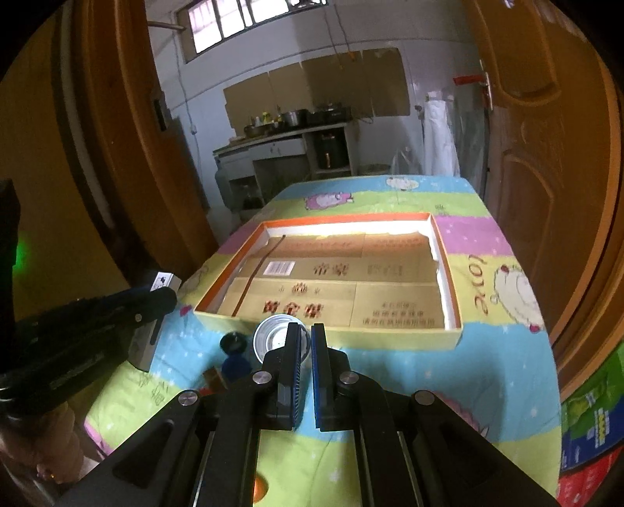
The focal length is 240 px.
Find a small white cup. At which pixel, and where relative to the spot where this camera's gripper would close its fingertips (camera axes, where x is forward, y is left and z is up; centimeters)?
(272,338), offset (-0.6, 2.0, -0.2)

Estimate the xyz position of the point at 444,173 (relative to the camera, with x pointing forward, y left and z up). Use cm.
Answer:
(124.9, -85.2, 58.7)

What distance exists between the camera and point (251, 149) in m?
1.778

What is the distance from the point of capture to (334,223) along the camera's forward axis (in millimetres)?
401

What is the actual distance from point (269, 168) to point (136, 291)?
6.824 ft

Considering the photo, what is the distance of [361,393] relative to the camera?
66 millimetres

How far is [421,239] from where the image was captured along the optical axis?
1.097 ft

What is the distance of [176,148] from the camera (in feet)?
1.159

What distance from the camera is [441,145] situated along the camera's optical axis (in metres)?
1.156

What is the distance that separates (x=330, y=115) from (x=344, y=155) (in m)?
0.348

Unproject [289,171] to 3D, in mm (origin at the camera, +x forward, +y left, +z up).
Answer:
(1991, 158, 840)

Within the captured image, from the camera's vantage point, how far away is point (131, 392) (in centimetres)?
21.6

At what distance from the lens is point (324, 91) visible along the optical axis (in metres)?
1.751

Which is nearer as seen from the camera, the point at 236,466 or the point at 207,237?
the point at 236,466

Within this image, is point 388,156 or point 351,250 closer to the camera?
point 351,250

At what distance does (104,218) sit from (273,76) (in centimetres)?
227.2

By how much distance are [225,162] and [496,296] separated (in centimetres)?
220.6

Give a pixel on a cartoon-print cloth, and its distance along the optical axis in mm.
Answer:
(499, 351), 172 mm

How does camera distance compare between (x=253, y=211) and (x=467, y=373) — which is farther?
(x=253, y=211)
